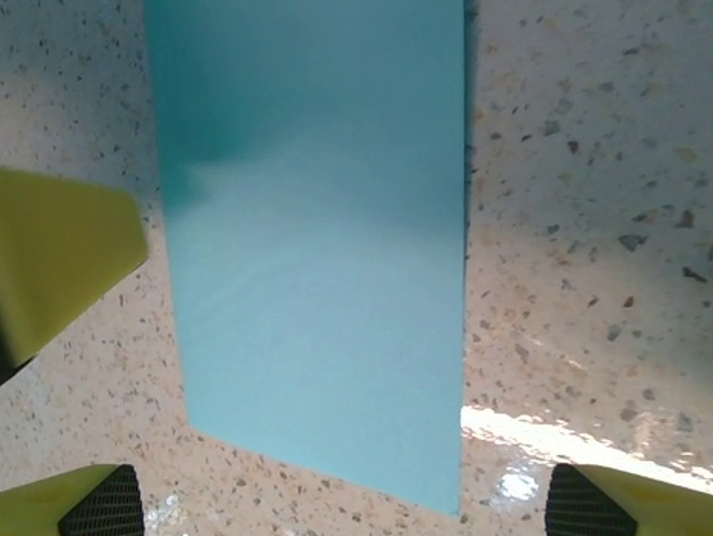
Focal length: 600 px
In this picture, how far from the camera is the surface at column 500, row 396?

approximately 13.6cm

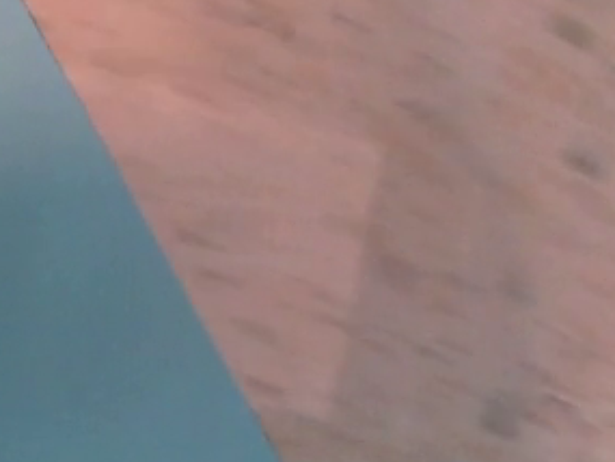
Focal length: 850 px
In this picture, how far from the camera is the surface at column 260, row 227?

approximately 10.6cm

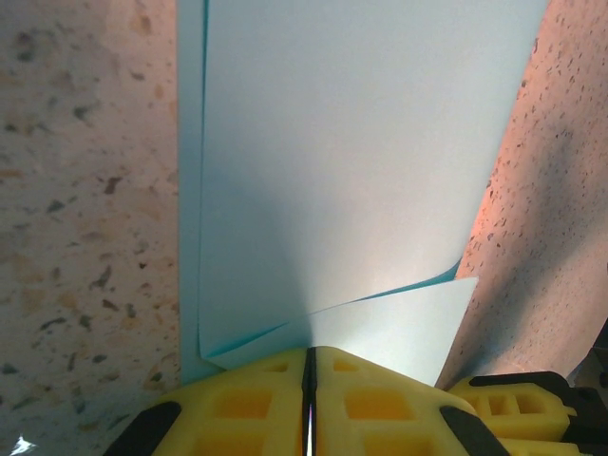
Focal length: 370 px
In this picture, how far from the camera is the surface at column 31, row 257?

approximately 4.8cm

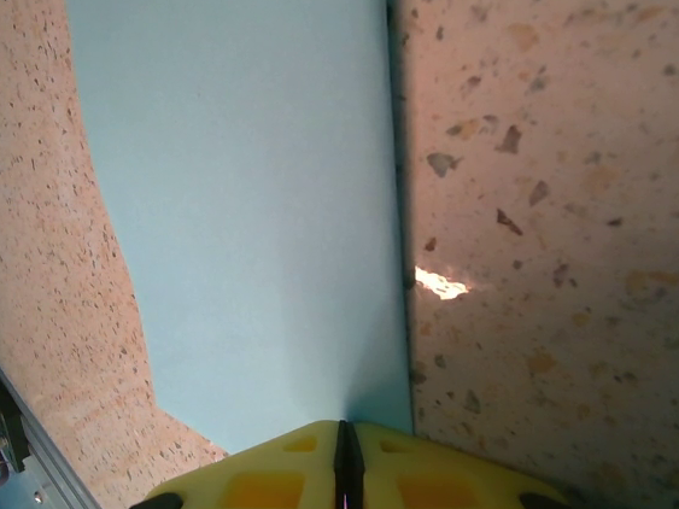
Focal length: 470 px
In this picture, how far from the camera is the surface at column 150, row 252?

approximately 12.5cm

